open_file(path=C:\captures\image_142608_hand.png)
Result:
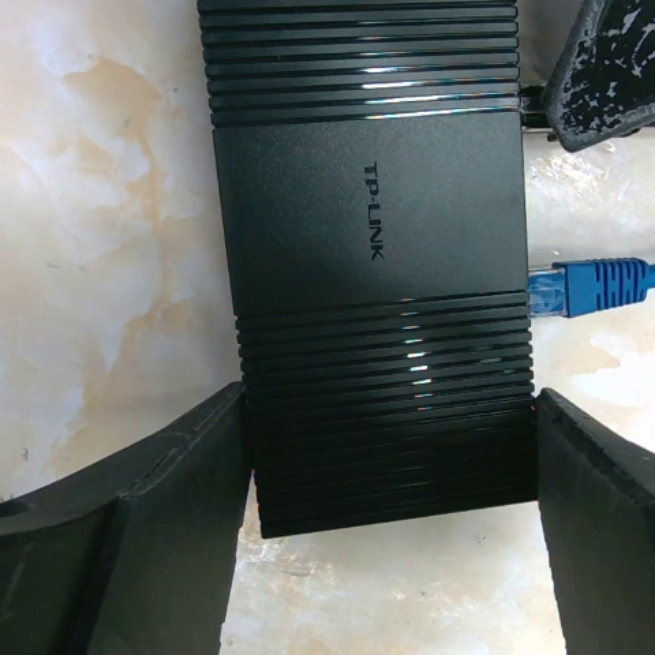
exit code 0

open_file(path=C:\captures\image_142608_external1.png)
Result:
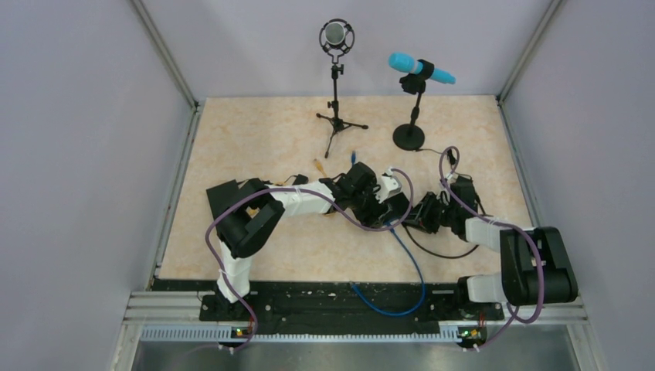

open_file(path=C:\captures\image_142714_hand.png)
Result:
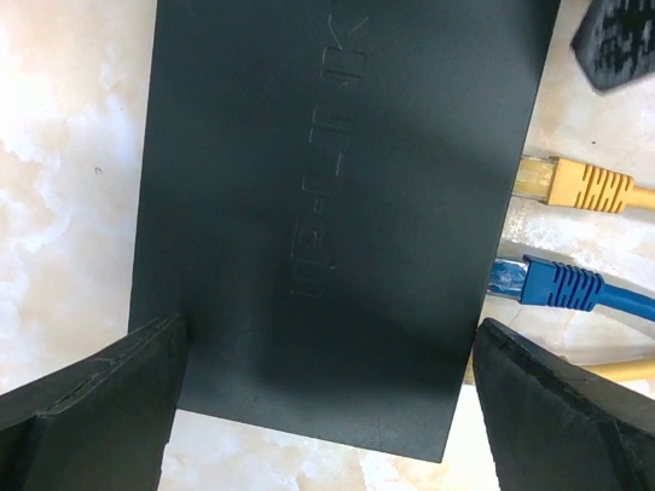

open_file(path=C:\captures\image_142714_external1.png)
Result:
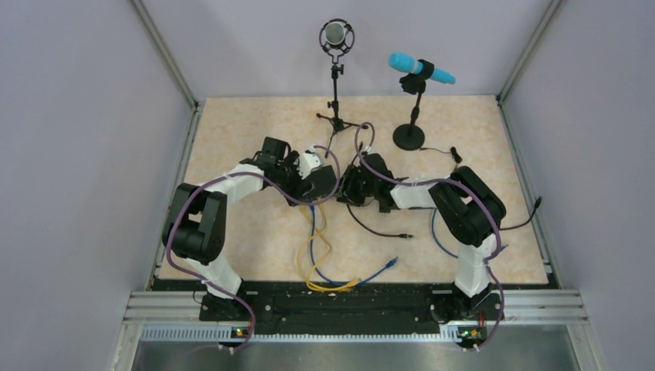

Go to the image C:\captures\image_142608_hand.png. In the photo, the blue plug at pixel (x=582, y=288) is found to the right of the gripper.
